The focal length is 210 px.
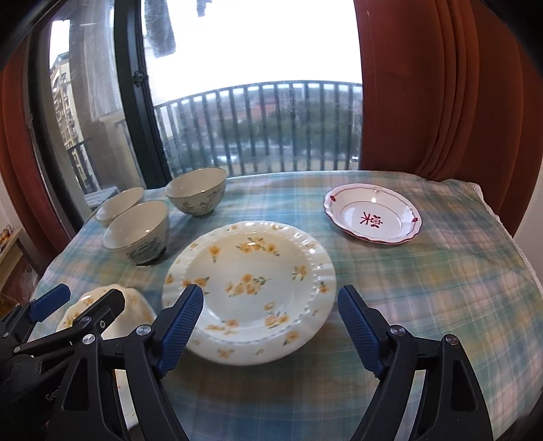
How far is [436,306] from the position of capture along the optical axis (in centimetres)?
19.3

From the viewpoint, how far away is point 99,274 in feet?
0.934

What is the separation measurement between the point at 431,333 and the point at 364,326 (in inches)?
7.45

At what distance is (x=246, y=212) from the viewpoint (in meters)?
0.389

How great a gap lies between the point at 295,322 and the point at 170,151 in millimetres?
712

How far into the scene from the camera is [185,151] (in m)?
0.650

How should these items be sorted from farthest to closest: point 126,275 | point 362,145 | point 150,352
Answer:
point 362,145 → point 126,275 → point 150,352

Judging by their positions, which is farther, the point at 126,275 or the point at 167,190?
the point at 167,190

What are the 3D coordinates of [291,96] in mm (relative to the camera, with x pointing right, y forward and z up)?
(61, 506, 389)

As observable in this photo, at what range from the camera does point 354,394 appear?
0.142m

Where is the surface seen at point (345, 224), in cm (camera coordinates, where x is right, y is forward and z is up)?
(12.4, 32.7, 1.3)

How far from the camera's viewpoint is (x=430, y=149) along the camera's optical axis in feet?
1.167

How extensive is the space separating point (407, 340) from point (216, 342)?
0.532ft

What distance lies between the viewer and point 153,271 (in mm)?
287

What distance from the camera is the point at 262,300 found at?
23.3 cm

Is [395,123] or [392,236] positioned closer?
[392,236]

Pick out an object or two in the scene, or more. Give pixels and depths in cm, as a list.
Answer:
- blue-green plaid cloth (424, 288): 21.7 cm
- small red-rimmed dish (373, 214): 34.0 cm

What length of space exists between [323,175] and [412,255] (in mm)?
269
